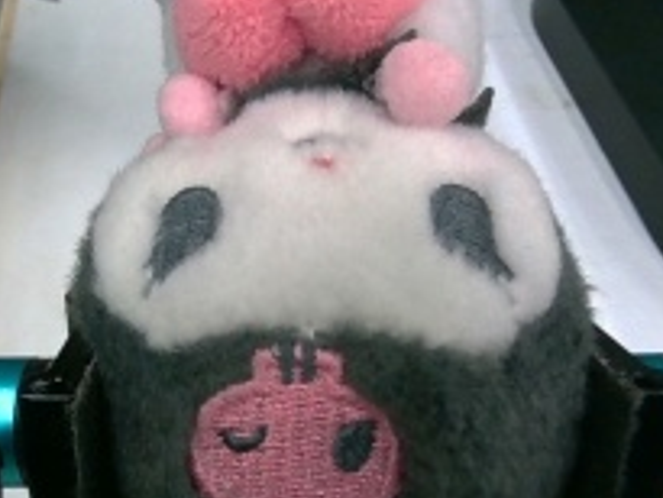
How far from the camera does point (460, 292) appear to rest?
5.9cm

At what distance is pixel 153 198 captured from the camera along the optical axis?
0.063 meters

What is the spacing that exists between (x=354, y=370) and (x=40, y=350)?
0.248 m

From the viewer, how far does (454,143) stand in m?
0.068

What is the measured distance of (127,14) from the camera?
1.385 ft

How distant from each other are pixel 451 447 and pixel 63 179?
313 millimetres

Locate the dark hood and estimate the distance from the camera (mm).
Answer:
(467, 422), 59 mm

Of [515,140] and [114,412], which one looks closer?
[114,412]

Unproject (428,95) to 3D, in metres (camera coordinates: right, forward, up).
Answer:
(0.009, 0.067, 0.014)

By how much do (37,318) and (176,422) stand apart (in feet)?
0.818

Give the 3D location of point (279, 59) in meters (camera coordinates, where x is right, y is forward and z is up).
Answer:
(-0.005, 0.069, 0.018)

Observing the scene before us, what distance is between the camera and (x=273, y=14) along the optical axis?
6.7 cm

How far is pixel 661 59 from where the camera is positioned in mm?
397

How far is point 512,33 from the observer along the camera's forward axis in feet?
1.349

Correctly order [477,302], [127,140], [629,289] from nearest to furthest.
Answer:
[477,302], [629,289], [127,140]

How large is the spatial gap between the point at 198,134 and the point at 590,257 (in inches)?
10.72

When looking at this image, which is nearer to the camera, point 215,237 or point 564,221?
point 215,237

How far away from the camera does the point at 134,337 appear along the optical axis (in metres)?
0.059
